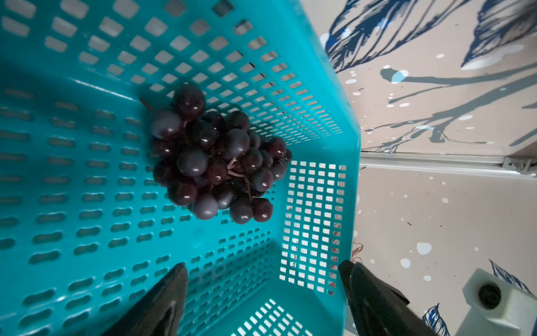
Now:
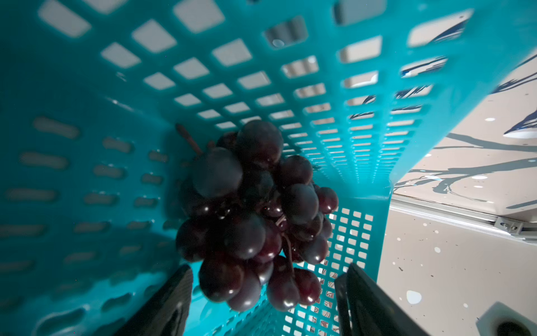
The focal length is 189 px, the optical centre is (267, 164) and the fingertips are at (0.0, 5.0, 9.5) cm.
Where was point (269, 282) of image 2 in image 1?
[230, 205]
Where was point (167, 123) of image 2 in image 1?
[135, 100]
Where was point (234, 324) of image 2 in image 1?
[226, 254]
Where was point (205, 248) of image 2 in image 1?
[171, 177]
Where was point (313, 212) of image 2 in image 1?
[243, 146]
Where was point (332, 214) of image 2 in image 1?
[311, 170]
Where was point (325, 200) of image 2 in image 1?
[274, 146]
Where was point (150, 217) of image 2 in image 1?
[135, 161]
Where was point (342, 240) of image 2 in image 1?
[321, 190]
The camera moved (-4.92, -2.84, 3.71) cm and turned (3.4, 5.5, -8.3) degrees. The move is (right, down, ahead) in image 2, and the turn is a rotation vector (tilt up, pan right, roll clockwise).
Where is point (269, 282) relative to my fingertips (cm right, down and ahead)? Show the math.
Same point in image 1: (230, 205)
Lens distortion: small
Corrected for the turn = (230, 205) rotated by (-3.4, -5.5, 8.3) degrees = (203, 211)
Disparity in y = 211 − 282 = -71 px
Pixels from centre = 211 − 164 = 47 px
Depth = (focal length × move down − pixels from centre × move ahead) ÷ disparity = (189 × (-2.84) − 47 × 3.71) ÷ (-71) = (-536.76 − 174.37) ÷ (-71) = -711.13 ÷ (-71) = 10.0 cm
Right of the camera ≈ 0.1 cm
Down from the camera ≈ 5.9 cm
From the fingertips = (right, down, depth) − fingertips = (0.1, 5.9, 10.0) − (0.0, 5.0, 9.5) = (0.1, 0.9, 0.5) cm
Is that point where the fingertips would close? yes
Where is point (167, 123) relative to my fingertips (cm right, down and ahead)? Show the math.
Same point in image 1: (135, 100)
Lens distortion: small
Corrected for the turn = (135, 100) rotated by (-3.4, -5.5, 8.3) degrees = (120, 88)
Disparity in x = 120 − 167 = -47 px
Pixels from centre = 120 − 267 = -147 px
Depth = (focal length × move right − pixels from centre × move ahead) ÷ disparity = (189 × (-4.92) − (-147) × 3.71) ÷ (-47) = (-929.88 − (-545.37)) ÷ (-47) = -384.51 ÷ (-47) = 8.2 cm
Right of the camera ≈ -4.4 cm
Down from the camera ≈ -1.6 cm
From the fingertips = (right, down, depth) − fingertips = (-4.4, -1.6, 8.2) − (0.0, 5.0, 9.5) = (-4.4, -6.6, -1.3) cm
Is that point where the fingertips would close? no
